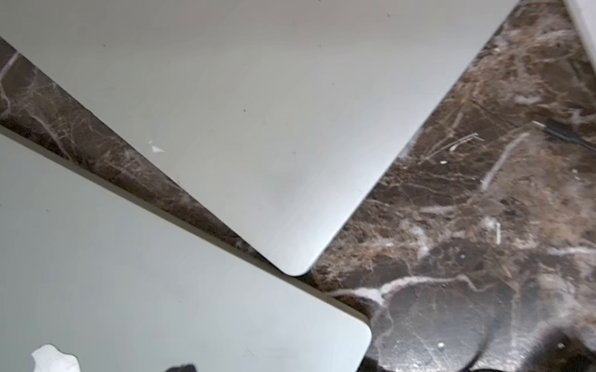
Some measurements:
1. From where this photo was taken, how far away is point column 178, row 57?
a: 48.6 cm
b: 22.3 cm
b
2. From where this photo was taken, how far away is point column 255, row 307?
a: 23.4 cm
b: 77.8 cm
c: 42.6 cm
a
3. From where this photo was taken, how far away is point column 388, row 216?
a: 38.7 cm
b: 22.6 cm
b
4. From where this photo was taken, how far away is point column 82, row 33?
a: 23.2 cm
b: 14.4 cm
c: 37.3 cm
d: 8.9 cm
a
